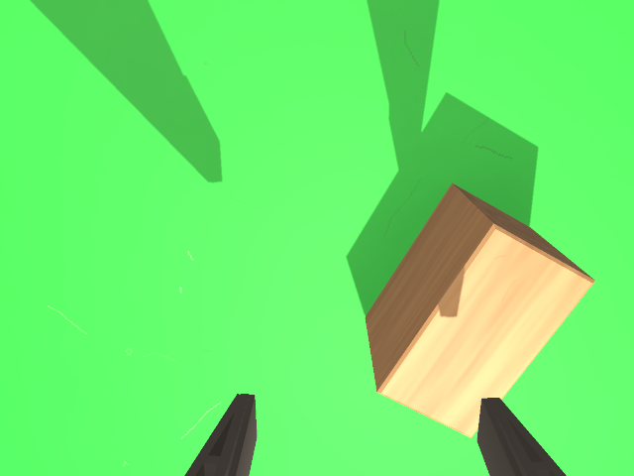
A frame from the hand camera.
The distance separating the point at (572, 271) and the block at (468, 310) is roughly 38 millimetres.
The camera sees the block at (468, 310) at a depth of 188 millimetres.
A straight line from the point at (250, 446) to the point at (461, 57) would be 172 millimetres long.
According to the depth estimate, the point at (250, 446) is 148 millimetres from the camera.
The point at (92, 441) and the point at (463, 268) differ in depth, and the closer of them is the point at (463, 268).
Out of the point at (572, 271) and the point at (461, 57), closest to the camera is the point at (572, 271).
